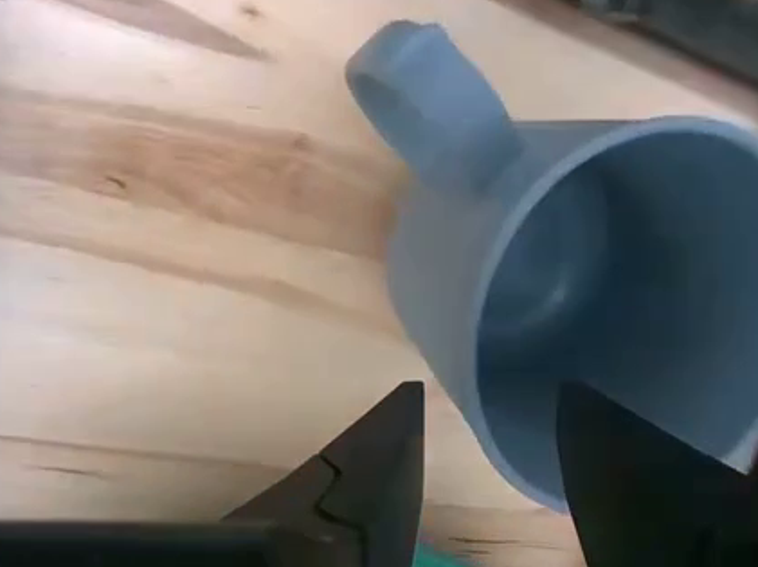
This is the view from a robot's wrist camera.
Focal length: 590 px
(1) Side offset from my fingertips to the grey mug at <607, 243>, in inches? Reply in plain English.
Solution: The lateral shift required before the jaws line up with the grey mug at <607, 243> is 1.5 inches right.
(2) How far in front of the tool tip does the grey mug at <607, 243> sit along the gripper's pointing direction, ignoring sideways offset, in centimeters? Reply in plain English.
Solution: To be level with the grey mug at <607, 243>, the gripper must still advance 6.8 centimeters.
